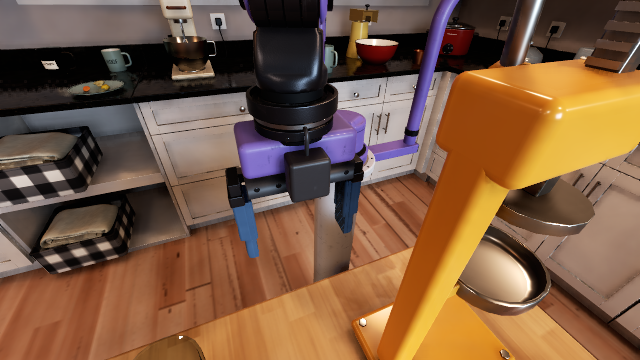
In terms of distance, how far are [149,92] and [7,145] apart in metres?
0.67

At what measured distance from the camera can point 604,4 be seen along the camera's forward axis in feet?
4.69

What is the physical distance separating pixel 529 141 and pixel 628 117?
0.07m

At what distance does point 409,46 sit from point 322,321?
2352 mm

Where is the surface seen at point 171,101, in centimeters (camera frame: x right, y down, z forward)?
(-67.5, -35.7, 118.7)

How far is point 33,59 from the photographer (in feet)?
4.48

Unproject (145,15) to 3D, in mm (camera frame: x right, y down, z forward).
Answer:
(-971, -915, 1454)

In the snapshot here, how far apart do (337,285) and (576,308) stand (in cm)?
164.9

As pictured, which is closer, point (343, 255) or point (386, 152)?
point (386, 152)

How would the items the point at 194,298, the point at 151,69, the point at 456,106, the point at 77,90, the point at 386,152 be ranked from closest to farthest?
the point at 456,106, the point at 386,152, the point at 77,90, the point at 194,298, the point at 151,69

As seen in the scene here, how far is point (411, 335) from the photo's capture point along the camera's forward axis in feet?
0.84

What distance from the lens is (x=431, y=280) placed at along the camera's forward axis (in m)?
0.20

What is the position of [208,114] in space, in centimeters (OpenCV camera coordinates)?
(-55.1, -32.4, 129.1)

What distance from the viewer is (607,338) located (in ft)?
4.03

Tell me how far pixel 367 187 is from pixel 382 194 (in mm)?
137

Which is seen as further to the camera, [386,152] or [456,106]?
[386,152]

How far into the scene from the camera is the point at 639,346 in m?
1.19

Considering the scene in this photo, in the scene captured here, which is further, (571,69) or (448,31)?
(448,31)

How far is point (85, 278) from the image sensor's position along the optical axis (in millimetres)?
1419

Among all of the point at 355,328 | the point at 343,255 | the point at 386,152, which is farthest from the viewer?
the point at 343,255

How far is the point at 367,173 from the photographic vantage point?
1.868 feet

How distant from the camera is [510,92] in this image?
123 mm

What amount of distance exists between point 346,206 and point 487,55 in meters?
2.31
